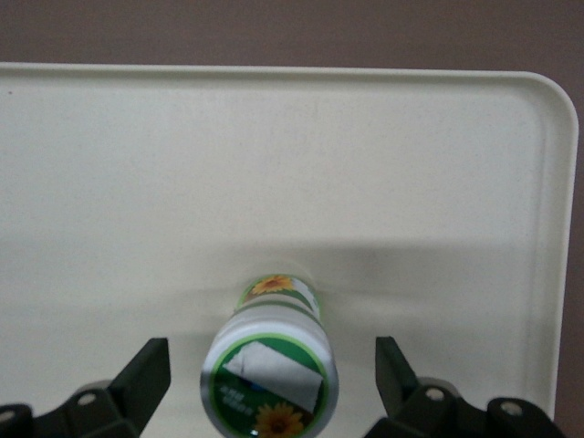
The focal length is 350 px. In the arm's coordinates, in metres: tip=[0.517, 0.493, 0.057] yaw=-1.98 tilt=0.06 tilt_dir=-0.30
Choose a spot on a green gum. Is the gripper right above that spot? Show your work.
Green gum: pixel (272, 369)
Going straight down, the gripper lands at: (274, 340)
Gap right in the picture ≈ 0.000 m
Gap up in the picture ≈ -0.003 m
Picture right, in the arm's axes = (cos(yaw), sin(yaw)) = (cos(-1.98), sin(-1.98)) = (-0.398, -0.917)
Picture up, in the arm's axes = (-sin(yaw), cos(yaw)) = (0.917, -0.398)
Move = gap right × picture right + gap up × picture up = 0.000 × (-0.398, -0.917) + (-0.003) × (0.917, -0.398) = (-0.003, 0.001) m
Goal = tip + move = (0.517, 0.493) + (-0.003, 0.001) = (0.514, 0.494) m
Distance to move = √((-0.003)² + 0.001²) = 0.003 m
Lined up (within 0.02 m)? 0.003 < 0.02, so yes
